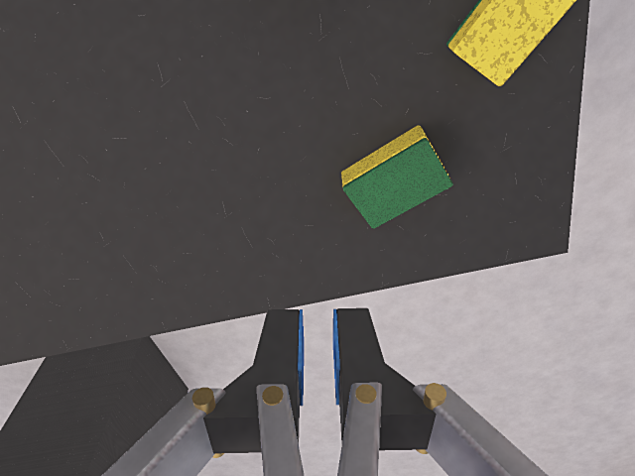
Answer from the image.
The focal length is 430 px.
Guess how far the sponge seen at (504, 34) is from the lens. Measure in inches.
Approximately 14.1 inches.
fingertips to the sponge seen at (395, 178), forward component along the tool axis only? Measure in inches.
Approximately 11.6 inches.
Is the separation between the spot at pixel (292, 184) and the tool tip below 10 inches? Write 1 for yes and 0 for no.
0
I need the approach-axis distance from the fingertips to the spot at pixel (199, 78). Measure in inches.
Approximately 13.1 inches.
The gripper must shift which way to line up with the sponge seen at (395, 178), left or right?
Right.
